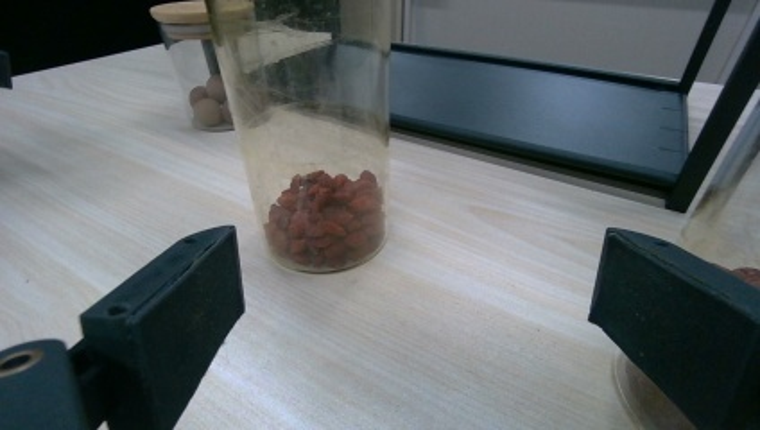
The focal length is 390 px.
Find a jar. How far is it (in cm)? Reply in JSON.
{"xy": [302, 49], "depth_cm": 13.0}
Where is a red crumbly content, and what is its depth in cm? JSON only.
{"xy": [325, 224], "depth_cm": 16.8}
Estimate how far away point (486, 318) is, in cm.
16.0
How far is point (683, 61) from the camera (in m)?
1.30
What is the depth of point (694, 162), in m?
0.20
